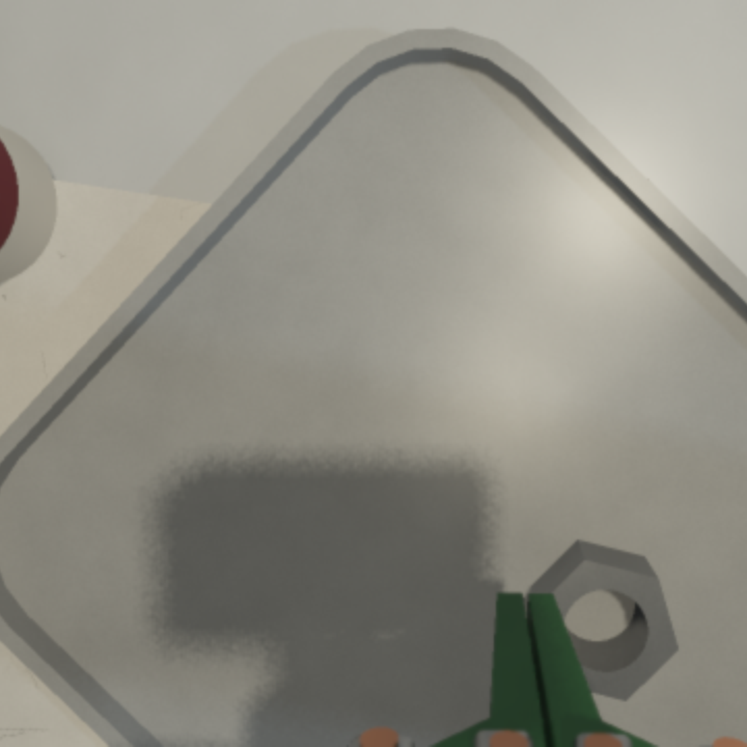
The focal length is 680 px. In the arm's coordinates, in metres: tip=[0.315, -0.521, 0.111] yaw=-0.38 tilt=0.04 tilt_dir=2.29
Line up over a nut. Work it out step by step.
Nut: at (642, 633)
Going straight down, the gripper lands at: (518, 558)
Offset right in the picture ≈ 0.032 m
Offset up in the picture ≈ -0.013 m
Picture right, in the arm's axes = (cos(yaw), sin(yaw)) = (cos(-0.38), sin(-0.38)) = (0.929, -0.371)
Picture up, in the arm's axes = (-sin(yaw), cos(yaw)) = (0.371, 0.929)
Move = offset right × picture right + offset up × picture up = 0.032 × (0.929, -0.371) + (-0.013) × (0.371, 0.929) = (0.025, -0.024) m
Target = tip + move = (0.315, -0.521) + (0.025, -0.024) = (0.340, -0.545) m
Length of the move = √(0.025² + (-0.024)²) = 0.035 m
Lined up before the move (within 0.02 m)? 0.035 ≥ 0.02, so no
